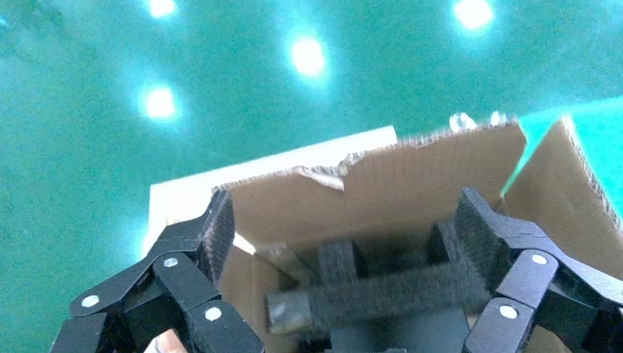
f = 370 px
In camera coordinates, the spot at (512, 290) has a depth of 92 millimeters.
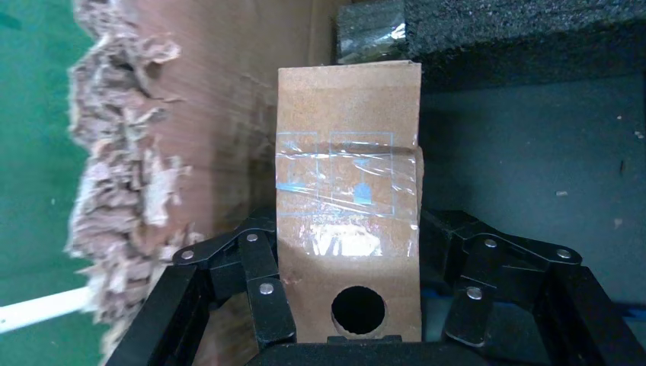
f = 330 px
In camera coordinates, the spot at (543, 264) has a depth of 105 millimeters.
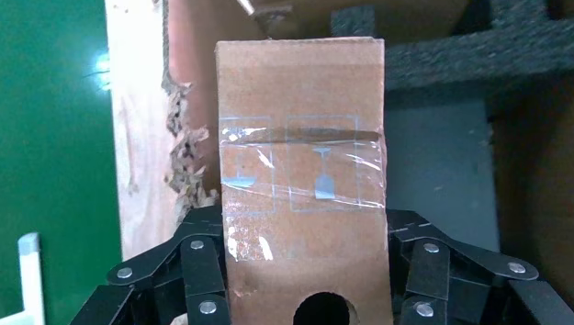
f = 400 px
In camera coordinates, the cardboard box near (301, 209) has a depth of 125 millimeters.
